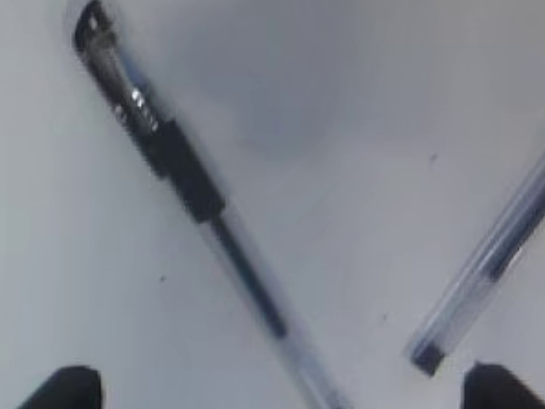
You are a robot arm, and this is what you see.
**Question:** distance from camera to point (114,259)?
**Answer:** 26 cm

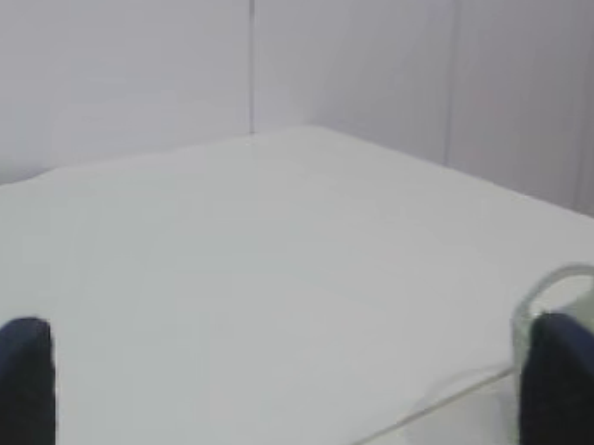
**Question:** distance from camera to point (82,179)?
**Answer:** 96 cm

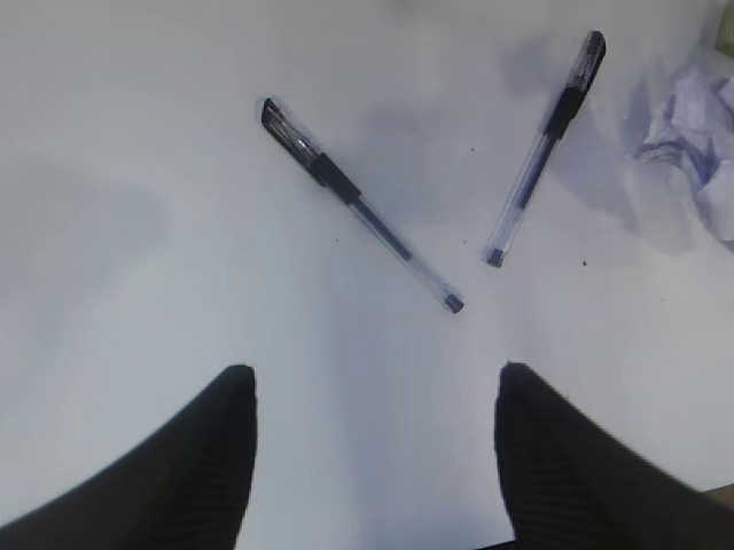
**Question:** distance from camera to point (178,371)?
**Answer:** 29 cm

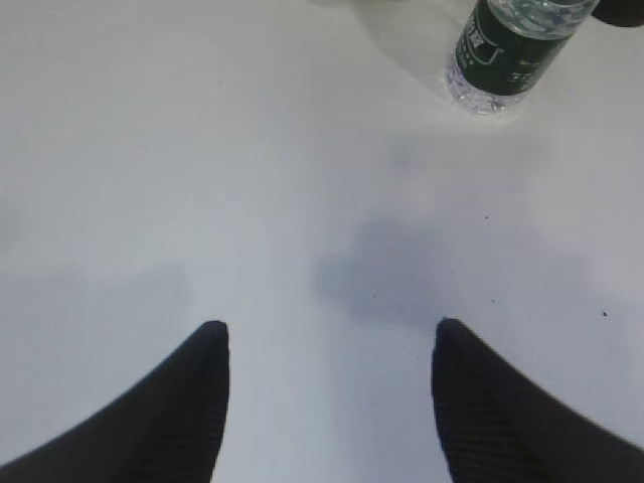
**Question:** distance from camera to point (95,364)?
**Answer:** 29 cm

